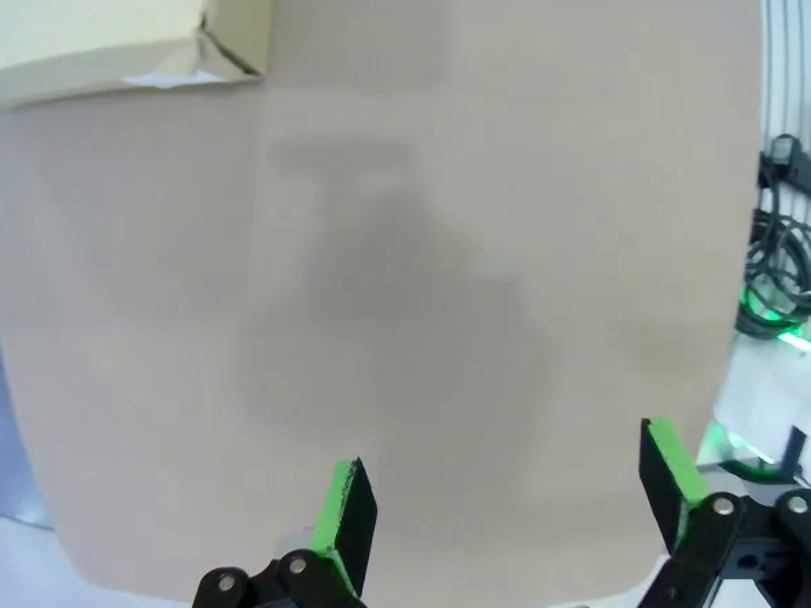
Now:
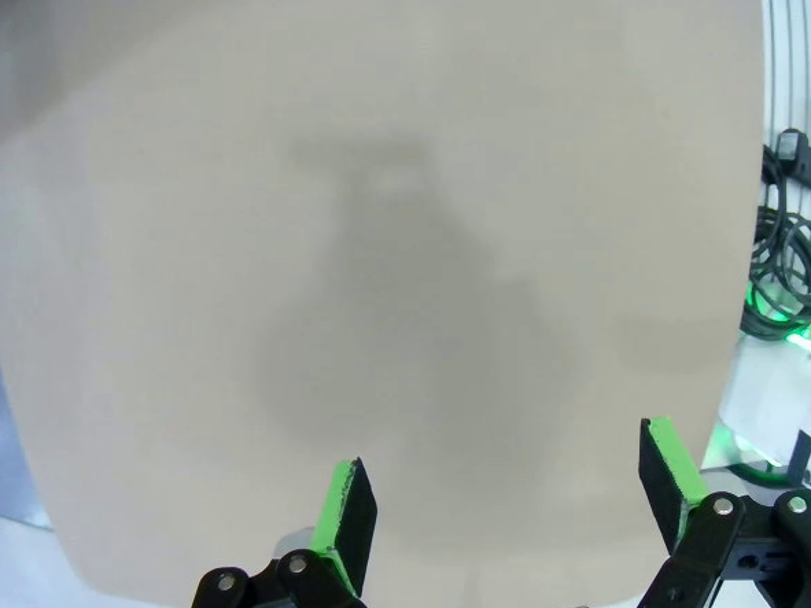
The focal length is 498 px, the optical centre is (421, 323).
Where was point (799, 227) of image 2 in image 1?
[791, 229]
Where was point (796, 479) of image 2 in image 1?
[788, 474]
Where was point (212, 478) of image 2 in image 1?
[218, 472]
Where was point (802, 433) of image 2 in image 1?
[794, 429]
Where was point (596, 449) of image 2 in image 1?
[595, 443]
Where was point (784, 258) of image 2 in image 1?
[776, 260]
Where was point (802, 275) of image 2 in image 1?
[794, 276]
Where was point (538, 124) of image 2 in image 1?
[544, 127]
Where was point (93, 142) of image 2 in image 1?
[104, 137]
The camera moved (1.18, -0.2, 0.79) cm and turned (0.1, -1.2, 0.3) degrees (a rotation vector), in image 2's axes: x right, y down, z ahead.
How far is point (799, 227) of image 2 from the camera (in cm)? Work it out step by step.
Match in image 1: (791, 229)
Lens distortion: too large to triangulate
Depth ≈ 42.5 cm
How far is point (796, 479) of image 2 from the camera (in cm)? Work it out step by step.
Match in image 1: (788, 474)
Lens distortion: too large to triangulate
Depth ≈ 37.2 cm
